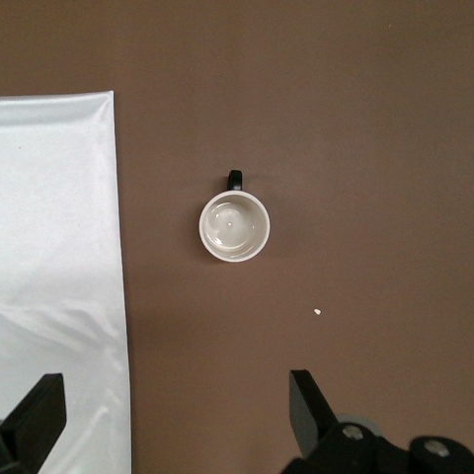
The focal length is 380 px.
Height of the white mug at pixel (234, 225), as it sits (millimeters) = 47
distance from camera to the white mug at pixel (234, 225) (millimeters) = 591
